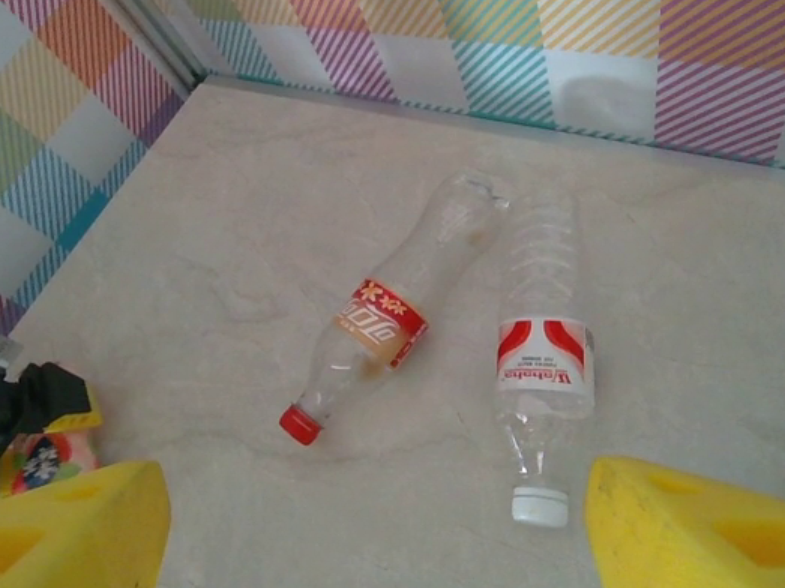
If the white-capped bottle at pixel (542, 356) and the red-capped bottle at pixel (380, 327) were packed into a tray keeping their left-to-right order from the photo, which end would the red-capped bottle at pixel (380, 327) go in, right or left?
left

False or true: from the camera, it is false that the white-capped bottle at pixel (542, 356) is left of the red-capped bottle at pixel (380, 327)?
true

